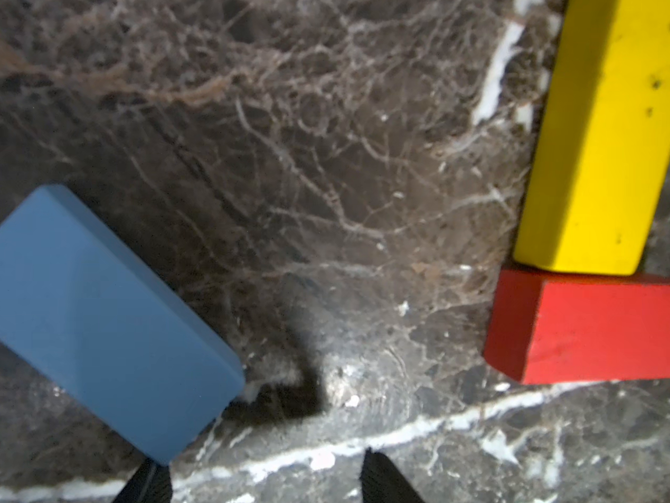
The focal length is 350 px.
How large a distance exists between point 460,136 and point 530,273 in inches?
1.68

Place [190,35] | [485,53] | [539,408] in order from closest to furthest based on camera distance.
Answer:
1. [190,35]
2. [485,53]
3. [539,408]

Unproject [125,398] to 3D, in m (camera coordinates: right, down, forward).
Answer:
(-0.047, 0.031, 0.071)

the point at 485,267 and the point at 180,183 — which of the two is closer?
the point at 180,183

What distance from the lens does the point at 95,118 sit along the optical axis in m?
0.073

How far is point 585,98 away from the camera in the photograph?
0.107 meters

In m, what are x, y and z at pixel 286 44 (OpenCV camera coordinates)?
(-0.012, -0.046, 0.087)

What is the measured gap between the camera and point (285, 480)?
0.108 metres

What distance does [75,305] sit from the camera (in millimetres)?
65

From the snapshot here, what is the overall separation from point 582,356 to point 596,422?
52 millimetres

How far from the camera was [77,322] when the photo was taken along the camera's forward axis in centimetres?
6.5

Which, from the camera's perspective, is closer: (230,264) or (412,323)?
(230,264)

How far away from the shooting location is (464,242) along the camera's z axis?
11.7cm

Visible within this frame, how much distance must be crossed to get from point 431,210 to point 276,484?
91 millimetres

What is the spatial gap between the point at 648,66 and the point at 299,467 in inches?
5.43

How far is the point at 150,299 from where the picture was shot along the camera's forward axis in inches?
2.74

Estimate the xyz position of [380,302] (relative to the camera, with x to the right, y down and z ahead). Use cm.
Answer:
(1.2, 1.4, 11.0)

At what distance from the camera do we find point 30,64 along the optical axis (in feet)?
0.217

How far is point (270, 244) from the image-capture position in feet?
0.307

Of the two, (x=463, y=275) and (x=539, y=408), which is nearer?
(x=463, y=275)

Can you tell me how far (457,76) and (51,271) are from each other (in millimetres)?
110

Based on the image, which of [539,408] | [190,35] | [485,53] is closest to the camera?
[190,35]

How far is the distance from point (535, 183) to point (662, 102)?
3.2cm
